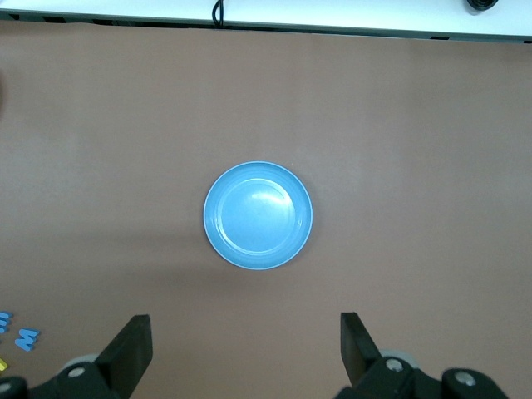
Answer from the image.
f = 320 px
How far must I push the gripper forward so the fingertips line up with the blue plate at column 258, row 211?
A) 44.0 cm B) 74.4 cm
A
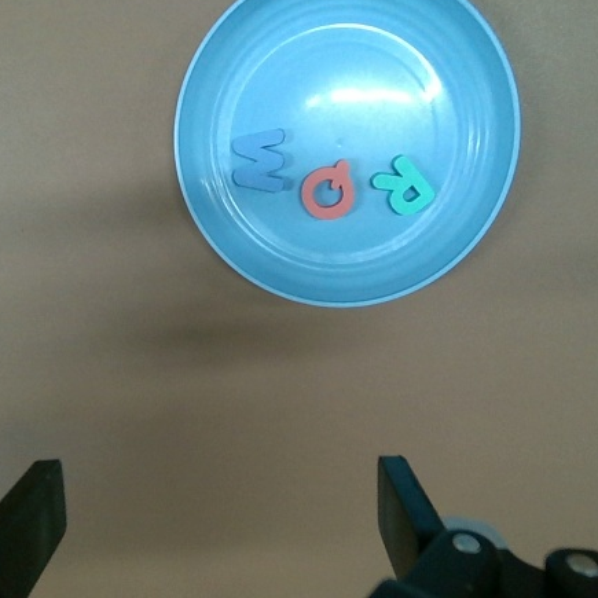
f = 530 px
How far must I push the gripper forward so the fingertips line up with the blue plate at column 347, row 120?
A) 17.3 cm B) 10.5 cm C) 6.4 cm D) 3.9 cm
A
